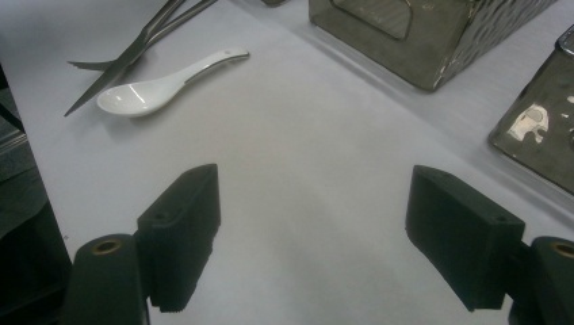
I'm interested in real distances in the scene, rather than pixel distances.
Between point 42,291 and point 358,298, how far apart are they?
23.6 cm

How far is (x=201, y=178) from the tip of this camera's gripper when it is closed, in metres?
0.04

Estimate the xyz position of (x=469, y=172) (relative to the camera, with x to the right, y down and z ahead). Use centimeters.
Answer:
(12.2, 0.6, 19.5)

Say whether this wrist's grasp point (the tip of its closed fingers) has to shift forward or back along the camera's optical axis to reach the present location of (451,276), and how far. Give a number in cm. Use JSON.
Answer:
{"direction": "back", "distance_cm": 3.3}

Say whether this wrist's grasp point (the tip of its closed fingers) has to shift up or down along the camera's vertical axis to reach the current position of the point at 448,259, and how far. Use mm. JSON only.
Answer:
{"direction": "down", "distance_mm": 18}

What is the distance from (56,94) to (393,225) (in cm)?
30.8

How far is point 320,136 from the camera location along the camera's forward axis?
22.1 centimetres

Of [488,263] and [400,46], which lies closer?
[488,263]

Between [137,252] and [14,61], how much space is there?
36.2 centimetres

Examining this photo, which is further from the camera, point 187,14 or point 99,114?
point 187,14

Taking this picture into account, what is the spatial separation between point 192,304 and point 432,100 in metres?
0.22

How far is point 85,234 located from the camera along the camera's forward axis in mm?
190

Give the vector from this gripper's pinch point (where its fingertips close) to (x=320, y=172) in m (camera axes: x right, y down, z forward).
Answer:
(0.015, -0.002, 0.091)

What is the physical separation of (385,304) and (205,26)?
0.995ft

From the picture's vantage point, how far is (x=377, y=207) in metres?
0.19

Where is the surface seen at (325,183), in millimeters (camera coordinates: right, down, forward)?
(27, 13, 199)

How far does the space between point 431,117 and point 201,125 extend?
0.18 metres

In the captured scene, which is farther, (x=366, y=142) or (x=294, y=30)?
(x=294, y=30)

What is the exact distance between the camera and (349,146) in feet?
0.70

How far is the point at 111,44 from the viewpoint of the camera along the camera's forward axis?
1.000ft

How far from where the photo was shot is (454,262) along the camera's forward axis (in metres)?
0.08

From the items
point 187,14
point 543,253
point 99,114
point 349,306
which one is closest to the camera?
point 543,253

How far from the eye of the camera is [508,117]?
183mm

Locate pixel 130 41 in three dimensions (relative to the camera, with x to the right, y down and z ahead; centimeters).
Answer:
(-16.3, -12.8, 30.6)

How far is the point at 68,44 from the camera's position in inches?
12.19

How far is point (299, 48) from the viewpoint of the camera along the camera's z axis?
0.919 ft

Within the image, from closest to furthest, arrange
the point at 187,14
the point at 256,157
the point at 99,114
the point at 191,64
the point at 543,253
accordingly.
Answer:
1. the point at 543,253
2. the point at 256,157
3. the point at 99,114
4. the point at 191,64
5. the point at 187,14
